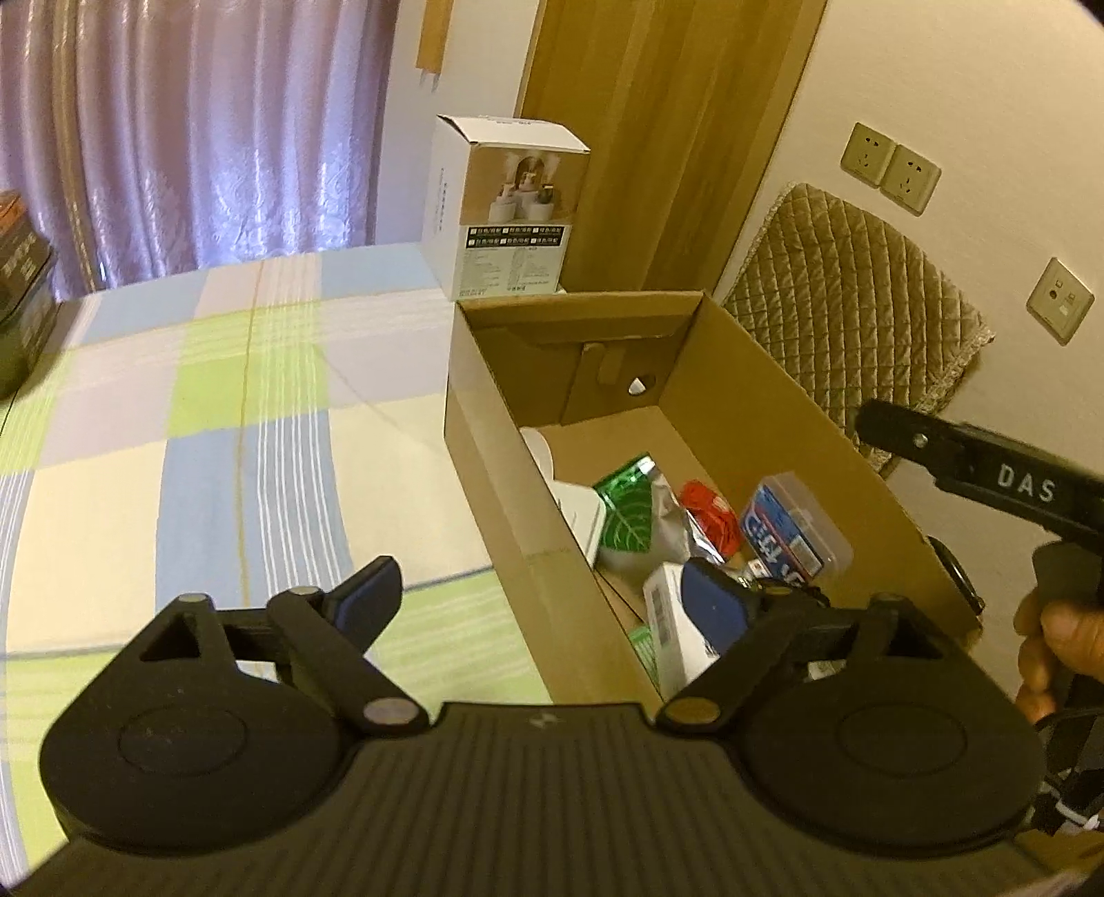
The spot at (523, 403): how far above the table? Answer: Its height is 3.3 cm.
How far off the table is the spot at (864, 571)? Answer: Its height is 8.3 cm.
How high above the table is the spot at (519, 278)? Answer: It's 2.7 cm up.
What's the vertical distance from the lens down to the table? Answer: The camera is at 30.6 cm.
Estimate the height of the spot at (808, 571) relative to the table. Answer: Its height is 7.4 cm.
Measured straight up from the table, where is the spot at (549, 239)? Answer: It's 7.5 cm up.
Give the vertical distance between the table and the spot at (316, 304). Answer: It's 0.0 cm up.
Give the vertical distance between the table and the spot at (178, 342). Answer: It's 0.0 cm up.
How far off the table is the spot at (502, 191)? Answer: Its height is 13.1 cm.
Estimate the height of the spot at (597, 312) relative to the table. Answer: It's 11.7 cm up.
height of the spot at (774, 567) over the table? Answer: It's 4.8 cm up.
